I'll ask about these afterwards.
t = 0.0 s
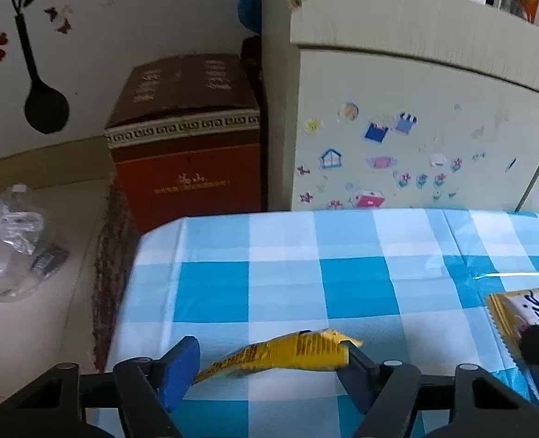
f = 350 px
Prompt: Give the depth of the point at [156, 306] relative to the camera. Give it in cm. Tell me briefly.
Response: It's about 23.6 centimetres away.

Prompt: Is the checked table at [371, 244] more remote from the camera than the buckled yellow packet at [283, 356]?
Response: Yes

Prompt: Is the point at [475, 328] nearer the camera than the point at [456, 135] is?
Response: Yes

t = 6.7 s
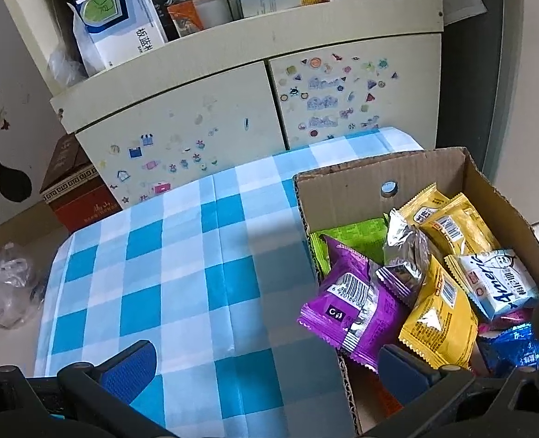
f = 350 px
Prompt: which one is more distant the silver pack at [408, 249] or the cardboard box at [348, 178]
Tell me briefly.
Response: The cardboard box.

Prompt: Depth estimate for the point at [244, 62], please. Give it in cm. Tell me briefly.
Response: 39.7 centimetres, roughly.

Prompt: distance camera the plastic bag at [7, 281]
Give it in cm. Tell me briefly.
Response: Depth: 66.8 centimetres.

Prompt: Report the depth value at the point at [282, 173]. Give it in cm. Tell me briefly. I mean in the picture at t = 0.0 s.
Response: Roughly 29.9 centimetres from the viewpoint.

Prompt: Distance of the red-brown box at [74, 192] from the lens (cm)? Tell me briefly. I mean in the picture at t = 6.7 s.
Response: It's roughly 63.4 centimetres from the lens.

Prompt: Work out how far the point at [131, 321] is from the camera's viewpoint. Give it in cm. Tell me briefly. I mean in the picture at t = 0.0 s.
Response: 22.7 centimetres from the camera.

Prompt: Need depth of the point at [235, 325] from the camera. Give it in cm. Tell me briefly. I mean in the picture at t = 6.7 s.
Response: Approximately 31.5 centimetres.

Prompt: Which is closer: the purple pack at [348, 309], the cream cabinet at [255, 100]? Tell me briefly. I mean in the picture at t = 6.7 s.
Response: I'd say the purple pack.

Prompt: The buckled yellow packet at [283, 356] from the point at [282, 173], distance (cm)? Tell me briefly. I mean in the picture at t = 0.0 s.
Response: approx 19.5 centimetres

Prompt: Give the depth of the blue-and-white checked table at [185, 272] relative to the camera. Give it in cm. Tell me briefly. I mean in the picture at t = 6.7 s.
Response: Looks like 37.7 centimetres.

